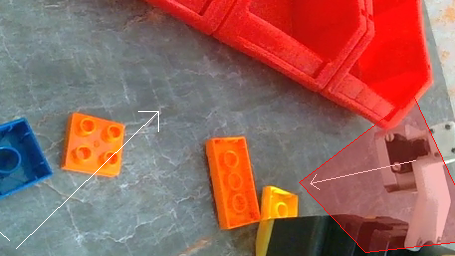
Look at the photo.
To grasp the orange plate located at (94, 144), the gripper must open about three centimetres.
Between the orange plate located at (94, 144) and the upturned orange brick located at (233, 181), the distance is eleven centimetres.
